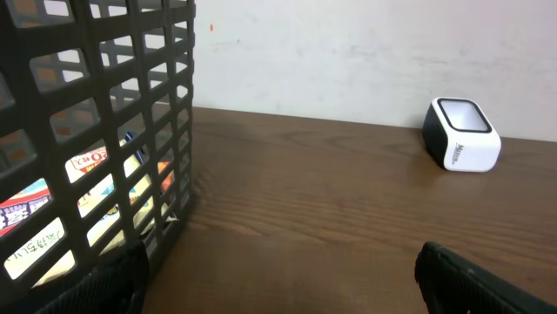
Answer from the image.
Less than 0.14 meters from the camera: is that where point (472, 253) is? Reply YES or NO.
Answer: NO
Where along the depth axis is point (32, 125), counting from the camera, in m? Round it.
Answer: 0.11 meters
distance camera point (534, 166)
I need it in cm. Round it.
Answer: 48 centimeters
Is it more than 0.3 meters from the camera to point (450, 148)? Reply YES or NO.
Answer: YES
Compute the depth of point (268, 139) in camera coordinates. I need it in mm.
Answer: 504 millimeters
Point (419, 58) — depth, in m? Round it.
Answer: 0.53 meters
